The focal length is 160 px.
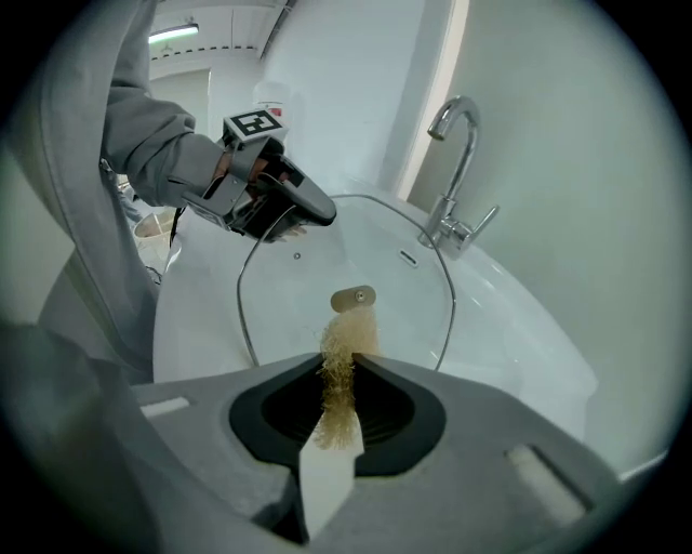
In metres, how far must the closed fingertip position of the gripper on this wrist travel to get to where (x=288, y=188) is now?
0.178

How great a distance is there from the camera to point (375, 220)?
1.239ft

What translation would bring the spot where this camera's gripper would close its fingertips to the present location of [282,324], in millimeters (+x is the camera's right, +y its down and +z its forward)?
(-111, 44, 191)

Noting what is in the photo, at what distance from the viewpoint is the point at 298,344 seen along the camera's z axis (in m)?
0.277

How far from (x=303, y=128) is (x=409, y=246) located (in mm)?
1033

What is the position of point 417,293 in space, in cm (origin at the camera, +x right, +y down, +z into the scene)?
(15.1, 4.1, 31.4)

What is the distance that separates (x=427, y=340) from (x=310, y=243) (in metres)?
0.383

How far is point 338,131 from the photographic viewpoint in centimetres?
54.3

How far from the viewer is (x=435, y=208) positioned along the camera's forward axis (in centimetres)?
28.5

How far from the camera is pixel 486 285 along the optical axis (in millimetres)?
267

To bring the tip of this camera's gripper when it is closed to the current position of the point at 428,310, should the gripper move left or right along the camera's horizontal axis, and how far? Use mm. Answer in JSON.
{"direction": "right", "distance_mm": 175}

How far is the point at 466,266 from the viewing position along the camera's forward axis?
297 millimetres

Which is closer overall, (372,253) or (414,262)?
(414,262)

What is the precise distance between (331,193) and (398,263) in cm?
33.7

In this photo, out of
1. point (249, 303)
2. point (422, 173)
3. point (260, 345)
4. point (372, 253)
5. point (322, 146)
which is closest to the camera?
point (260, 345)

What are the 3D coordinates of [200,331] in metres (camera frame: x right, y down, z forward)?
(-0.257, 0.104, 0.228)

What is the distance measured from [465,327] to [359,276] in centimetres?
26.4

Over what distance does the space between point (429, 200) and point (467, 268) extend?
29.1 centimetres

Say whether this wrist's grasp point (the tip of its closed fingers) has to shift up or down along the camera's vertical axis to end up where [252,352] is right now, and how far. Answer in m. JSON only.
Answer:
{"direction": "down", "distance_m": 0.081}

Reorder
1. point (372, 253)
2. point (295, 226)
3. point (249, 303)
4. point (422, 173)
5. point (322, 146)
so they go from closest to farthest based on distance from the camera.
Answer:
point (295, 226), point (249, 303), point (372, 253), point (422, 173), point (322, 146)

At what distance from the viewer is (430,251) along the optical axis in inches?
12.53

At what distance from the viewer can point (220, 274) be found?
312mm

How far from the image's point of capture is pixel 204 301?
26.4 cm

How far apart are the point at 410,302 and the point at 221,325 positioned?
0.374m

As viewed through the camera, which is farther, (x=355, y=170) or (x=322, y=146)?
(x=322, y=146)

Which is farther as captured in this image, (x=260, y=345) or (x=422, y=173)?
(x=422, y=173)

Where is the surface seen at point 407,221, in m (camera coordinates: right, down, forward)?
(0.160, -0.133, 0.387)
